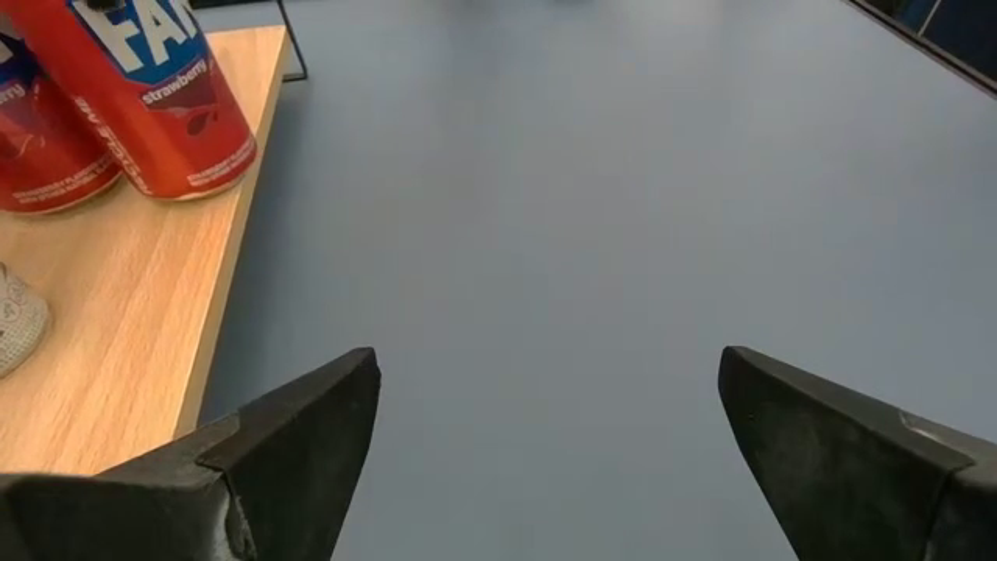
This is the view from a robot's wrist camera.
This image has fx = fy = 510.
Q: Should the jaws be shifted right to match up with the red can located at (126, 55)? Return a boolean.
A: false
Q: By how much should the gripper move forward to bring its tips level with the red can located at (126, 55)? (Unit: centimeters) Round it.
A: approx. 14 centimeters
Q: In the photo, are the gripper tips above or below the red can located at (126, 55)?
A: below
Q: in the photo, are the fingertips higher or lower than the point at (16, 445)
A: higher
